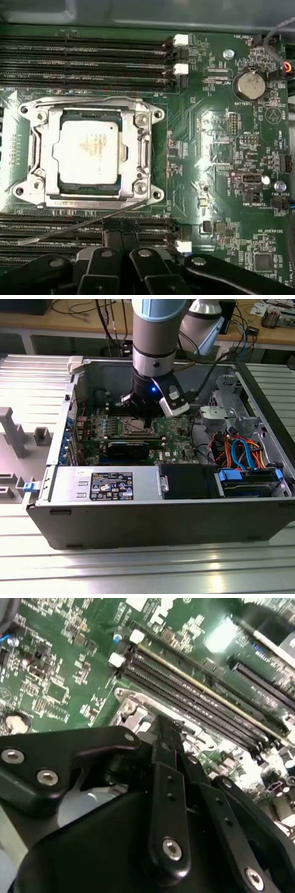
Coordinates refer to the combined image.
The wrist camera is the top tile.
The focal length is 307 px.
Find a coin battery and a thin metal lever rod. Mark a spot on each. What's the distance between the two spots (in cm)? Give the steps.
Coin battery: at (252, 85), depth ≈ 21.7 cm
Thin metal lever rod: at (87, 223), depth ≈ 20.6 cm
Difference in the image plane ≈ 15.0 cm
Depth difference = 21.7 - 20.6 = 1.1 cm
Distance = √(difference in the image plane² + depth difference²) = √(15.0² + 1.1²) = 15.0 cm
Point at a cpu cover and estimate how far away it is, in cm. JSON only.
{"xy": [34, 155], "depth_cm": 20.9}
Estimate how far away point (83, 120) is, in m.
0.212
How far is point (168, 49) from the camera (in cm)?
21.6
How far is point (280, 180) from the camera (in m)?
0.216
